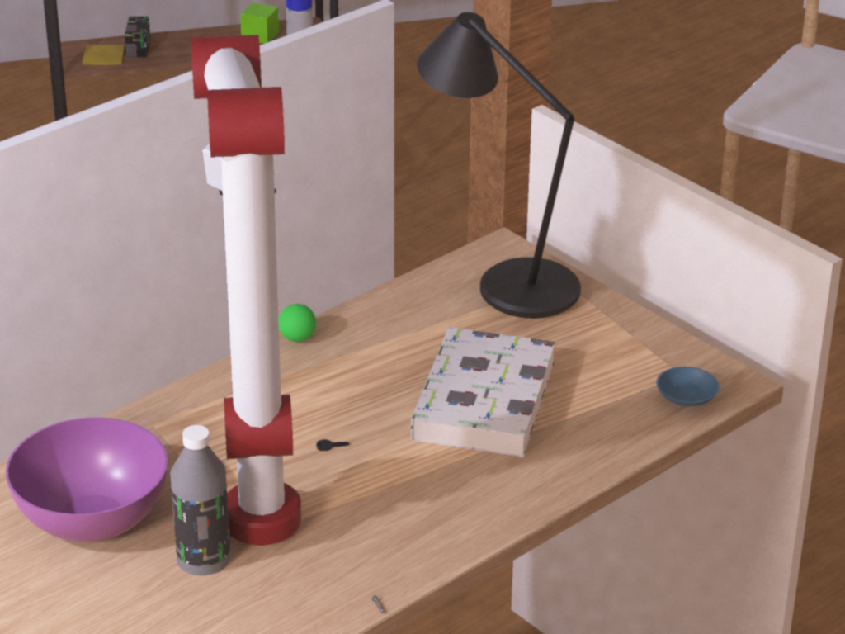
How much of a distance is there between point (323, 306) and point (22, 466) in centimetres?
89.8

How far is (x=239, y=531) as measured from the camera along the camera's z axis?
8.538 feet

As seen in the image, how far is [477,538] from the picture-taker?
8.620 ft

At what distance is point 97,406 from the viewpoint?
320.5 cm

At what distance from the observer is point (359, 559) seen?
2593 millimetres

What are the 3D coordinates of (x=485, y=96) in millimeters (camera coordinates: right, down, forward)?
(120, -418, 4026)

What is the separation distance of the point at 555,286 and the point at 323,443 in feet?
1.588

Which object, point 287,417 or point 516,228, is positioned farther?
point 516,228

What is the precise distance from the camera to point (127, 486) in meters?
2.686

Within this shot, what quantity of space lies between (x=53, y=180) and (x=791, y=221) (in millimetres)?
2282

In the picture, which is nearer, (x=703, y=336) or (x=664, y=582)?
(x=703, y=336)

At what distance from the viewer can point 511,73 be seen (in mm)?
3955

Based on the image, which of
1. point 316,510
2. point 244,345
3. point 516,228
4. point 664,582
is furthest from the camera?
point 516,228

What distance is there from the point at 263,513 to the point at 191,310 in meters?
0.713

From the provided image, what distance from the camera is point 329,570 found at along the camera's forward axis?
8.446ft

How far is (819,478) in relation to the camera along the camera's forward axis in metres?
4.057

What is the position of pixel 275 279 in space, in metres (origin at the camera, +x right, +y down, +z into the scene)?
(-0.168, -0.043, 2.421)

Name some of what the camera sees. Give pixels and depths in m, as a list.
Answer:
- key (329, 444): 2.777 m
- bottle (200, 506): 2.506 m
